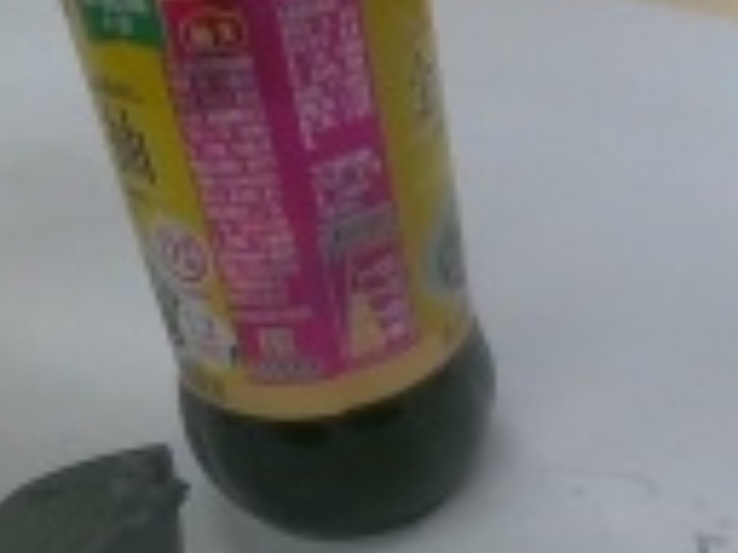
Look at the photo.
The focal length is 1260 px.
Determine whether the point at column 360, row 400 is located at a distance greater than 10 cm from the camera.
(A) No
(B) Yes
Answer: B
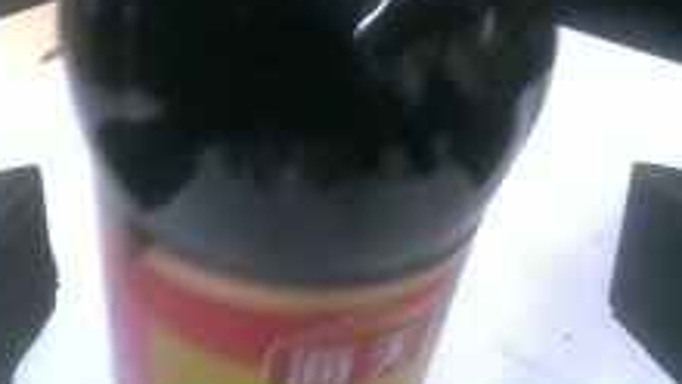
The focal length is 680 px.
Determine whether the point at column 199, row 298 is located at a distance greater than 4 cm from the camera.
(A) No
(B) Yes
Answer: B
